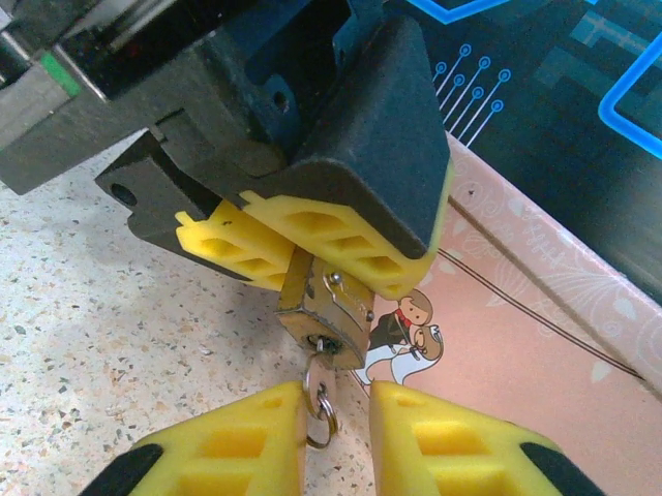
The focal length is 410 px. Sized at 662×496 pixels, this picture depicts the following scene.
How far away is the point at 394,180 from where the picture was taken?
7.2 centimetres

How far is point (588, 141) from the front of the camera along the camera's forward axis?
0.561 meters

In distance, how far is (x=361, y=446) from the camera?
17.6cm

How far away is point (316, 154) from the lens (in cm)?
6.0

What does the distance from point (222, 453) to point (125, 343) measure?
0.108 m

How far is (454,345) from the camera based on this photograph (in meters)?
0.132

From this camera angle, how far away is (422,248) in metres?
0.081

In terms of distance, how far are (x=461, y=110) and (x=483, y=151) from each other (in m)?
0.075

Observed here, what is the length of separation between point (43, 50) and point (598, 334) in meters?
0.136

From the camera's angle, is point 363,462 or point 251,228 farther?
point 363,462

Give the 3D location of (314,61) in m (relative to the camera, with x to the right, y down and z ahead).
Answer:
(-0.003, -0.034, 0.071)

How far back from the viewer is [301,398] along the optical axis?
84 millimetres

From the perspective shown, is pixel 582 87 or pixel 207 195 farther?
pixel 582 87

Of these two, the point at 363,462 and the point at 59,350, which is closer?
the point at 59,350

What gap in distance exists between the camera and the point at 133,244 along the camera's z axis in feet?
0.662

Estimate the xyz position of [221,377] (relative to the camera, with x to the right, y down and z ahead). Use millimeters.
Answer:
(-47, 53, 170)

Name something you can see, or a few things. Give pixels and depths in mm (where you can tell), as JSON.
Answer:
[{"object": "key", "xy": [317, 374], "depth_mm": 95}, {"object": "pink tin", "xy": [538, 341]}, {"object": "padlock", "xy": [329, 310], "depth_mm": 91}]

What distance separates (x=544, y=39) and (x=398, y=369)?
60.4 cm
